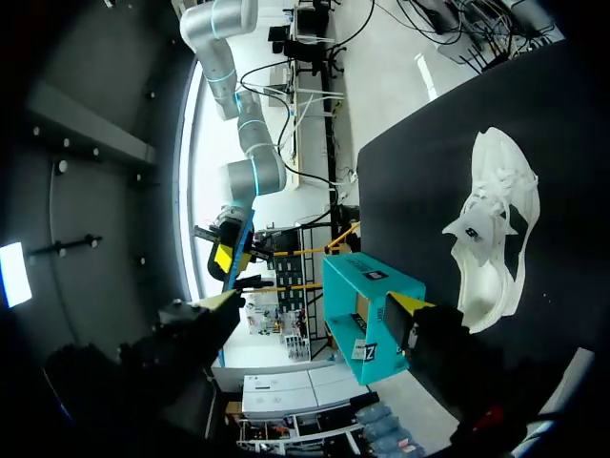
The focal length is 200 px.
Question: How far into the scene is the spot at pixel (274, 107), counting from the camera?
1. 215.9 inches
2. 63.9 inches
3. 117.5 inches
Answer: 3. 117.5 inches

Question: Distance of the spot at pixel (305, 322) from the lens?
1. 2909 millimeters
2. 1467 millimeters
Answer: 1. 2909 millimeters

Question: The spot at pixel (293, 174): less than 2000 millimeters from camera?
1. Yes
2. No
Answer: 2. No

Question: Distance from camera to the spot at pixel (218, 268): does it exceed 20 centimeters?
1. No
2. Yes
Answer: 2. Yes

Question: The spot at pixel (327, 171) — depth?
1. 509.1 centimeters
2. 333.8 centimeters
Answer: 2. 333.8 centimeters

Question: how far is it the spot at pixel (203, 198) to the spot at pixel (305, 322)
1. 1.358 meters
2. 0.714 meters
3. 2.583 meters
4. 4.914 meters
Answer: 3. 2.583 meters

